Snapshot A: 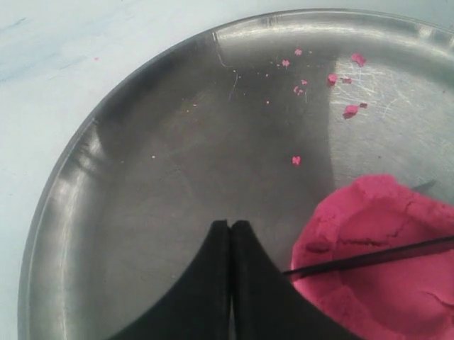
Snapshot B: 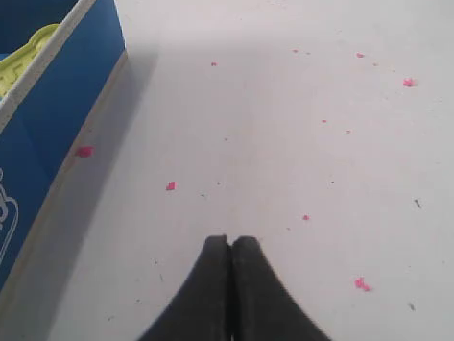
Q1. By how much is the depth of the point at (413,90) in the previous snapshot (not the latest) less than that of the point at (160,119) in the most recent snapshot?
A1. 180 mm

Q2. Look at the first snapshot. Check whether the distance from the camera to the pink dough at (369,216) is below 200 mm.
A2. Yes

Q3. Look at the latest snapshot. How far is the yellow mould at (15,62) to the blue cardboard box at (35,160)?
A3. 150 mm

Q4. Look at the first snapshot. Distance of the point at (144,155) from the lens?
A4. 174 mm

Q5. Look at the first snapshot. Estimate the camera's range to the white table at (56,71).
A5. 217 mm

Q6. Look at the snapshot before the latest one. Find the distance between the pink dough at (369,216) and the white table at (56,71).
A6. 194 mm

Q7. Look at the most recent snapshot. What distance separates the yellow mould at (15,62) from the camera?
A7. 388 mm

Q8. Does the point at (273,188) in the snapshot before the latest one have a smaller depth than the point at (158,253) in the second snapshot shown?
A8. Yes

